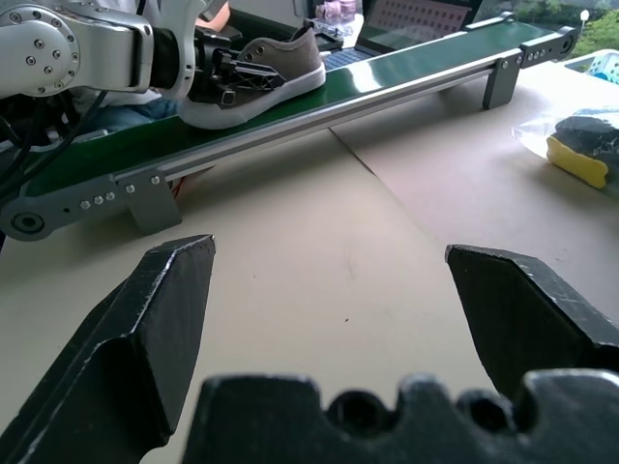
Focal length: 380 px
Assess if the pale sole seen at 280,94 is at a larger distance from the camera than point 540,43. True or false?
False

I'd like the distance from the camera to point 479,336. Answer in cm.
8.9 cm

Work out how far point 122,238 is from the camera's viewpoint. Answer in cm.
37.7 cm

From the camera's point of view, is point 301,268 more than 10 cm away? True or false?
True

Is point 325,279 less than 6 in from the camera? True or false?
False

